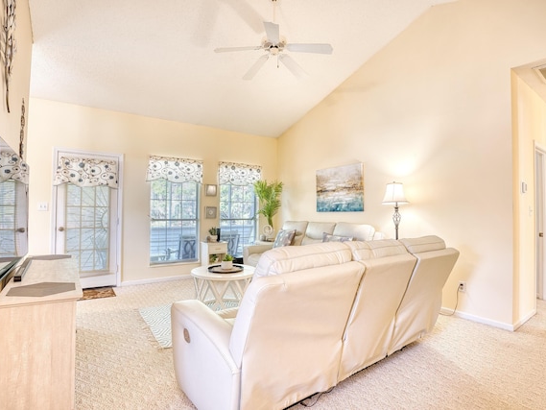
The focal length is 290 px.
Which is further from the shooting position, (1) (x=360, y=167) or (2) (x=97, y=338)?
(1) (x=360, y=167)

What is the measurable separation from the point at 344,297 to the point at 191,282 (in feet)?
12.0

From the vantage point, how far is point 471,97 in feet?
10.3

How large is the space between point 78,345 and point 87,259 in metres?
2.13

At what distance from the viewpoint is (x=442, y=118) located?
133 inches

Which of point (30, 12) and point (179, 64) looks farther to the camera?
point (179, 64)

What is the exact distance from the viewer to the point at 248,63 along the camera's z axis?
384 centimetres

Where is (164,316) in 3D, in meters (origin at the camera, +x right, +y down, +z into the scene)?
(-1.18, 1.21, 3.12)

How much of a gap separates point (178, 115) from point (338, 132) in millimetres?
2596

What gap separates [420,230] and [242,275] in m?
2.24

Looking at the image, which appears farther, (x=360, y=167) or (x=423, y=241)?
(x=360, y=167)

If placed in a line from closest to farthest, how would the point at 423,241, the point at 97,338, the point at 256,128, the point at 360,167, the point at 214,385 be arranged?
1. the point at 214,385
2. the point at 423,241
3. the point at 97,338
4. the point at 360,167
5. the point at 256,128

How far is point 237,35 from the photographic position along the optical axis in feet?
10.9

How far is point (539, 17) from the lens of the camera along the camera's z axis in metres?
2.73

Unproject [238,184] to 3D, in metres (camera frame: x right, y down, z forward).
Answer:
(-0.66, -0.38, 5.51)

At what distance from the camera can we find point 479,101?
3090mm

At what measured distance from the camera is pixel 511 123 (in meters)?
2.89

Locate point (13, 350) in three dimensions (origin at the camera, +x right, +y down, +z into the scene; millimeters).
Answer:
(-1232, 693, 1352)

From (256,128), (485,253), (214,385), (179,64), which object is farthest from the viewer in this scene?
(256,128)

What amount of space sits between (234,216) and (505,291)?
159 inches

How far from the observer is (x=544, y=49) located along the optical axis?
8.95 ft

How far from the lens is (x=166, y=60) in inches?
138

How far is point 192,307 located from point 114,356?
1.15 m
